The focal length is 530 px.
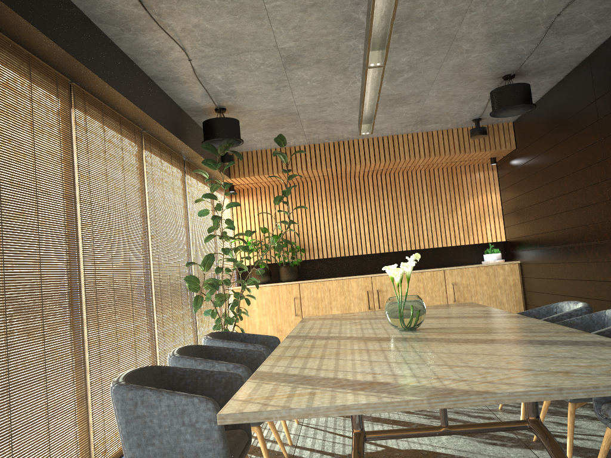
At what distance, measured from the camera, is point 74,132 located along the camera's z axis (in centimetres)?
416

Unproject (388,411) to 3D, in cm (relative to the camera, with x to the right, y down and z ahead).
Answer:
(29, 64, 185)

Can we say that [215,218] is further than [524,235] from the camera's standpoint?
No

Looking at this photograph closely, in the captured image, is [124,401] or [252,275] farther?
[252,275]

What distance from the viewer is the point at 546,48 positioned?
5519mm

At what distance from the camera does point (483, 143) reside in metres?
8.48

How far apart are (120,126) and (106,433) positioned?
9.00 feet

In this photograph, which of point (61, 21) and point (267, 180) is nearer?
point (61, 21)

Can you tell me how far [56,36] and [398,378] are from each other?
3.10m

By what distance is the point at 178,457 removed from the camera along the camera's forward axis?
265 centimetres

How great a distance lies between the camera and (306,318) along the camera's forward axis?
5.51 meters

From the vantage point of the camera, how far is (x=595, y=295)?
6.23m

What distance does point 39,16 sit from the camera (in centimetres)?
334

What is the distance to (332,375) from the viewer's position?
2410 mm

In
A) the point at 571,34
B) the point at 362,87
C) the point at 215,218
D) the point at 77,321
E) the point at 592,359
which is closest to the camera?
the point at 592,359

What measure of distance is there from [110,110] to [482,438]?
423 cm

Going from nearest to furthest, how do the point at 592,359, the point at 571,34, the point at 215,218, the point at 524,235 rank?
the point at 592,359, the point at 571,34, the point at 215,218, the point at 524,235

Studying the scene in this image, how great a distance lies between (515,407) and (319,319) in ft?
6.51

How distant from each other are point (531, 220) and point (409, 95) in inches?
119

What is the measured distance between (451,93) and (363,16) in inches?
106

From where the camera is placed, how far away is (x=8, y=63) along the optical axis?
11.0 ft

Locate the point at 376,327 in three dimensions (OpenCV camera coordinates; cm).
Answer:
(56, 77, 417)

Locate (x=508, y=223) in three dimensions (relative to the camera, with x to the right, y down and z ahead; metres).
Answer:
(3.53, -0.10, 9.20)
